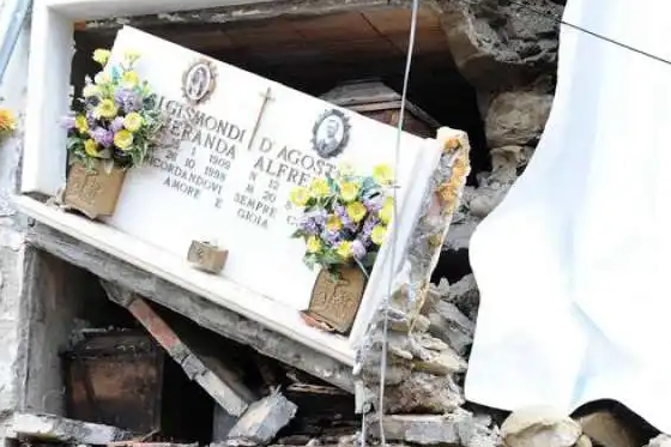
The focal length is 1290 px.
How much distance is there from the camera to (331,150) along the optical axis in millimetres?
7228

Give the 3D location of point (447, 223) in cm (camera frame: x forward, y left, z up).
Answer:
(725, -63, 0)

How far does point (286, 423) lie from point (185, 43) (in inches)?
108

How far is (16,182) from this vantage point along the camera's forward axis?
26.6ft

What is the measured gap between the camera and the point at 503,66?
8.32 metres

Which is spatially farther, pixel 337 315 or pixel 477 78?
pixel 477 78

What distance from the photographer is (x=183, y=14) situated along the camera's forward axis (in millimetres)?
8058

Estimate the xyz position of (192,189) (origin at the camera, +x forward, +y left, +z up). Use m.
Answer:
(7.61, 0.85, 0.20)

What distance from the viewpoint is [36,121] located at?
800 cm

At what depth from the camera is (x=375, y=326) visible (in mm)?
6769

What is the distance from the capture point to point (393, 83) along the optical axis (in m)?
9.04

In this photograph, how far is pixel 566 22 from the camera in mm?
7666

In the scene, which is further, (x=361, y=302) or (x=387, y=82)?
(x=387, y=82)

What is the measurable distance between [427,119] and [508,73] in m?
0.61

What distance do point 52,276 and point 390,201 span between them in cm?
253

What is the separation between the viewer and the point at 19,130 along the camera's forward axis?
26.7 ft

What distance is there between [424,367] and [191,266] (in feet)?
4.89

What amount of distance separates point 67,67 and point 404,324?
3.02 metres

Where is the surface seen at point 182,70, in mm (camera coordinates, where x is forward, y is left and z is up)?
(7748, 925, 928)

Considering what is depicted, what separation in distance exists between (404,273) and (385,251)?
171 mm
